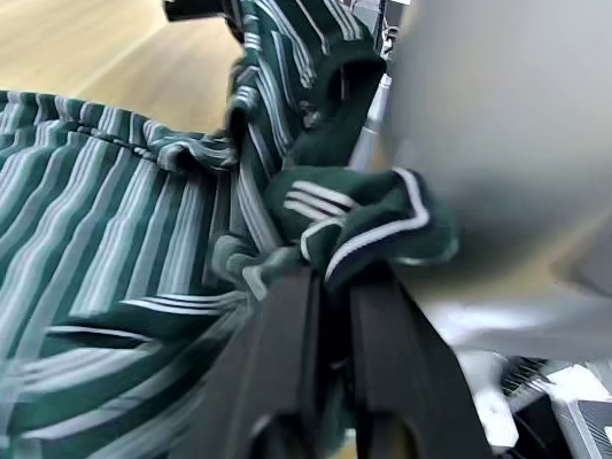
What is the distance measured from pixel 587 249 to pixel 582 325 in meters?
0.029

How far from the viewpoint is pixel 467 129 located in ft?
0.278

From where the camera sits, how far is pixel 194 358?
0.447 ft

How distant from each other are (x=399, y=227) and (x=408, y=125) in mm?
48

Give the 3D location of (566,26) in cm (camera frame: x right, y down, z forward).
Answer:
(5.0, -3.8, 6.7)

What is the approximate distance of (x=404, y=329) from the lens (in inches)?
2.47

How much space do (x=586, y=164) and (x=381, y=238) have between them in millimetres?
39

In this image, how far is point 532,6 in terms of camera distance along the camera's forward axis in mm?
74

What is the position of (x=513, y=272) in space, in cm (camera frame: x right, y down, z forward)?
(4.8, 1.0, 8.1)

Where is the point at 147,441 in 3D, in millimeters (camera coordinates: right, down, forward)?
(-58, 78, 124)

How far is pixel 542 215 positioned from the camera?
0.072 metres

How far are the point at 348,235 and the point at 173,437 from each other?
10.7cm

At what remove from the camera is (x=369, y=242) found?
0.072 meters

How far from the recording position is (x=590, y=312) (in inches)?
3.16

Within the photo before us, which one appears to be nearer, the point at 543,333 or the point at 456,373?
the point at 456,373

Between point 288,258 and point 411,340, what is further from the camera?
point 288,258

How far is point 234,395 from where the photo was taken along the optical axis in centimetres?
5.6

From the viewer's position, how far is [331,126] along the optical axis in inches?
7.01

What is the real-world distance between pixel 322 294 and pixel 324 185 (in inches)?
1.55

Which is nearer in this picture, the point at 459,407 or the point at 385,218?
the point at 459,407

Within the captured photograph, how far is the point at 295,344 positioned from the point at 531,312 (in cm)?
6.2
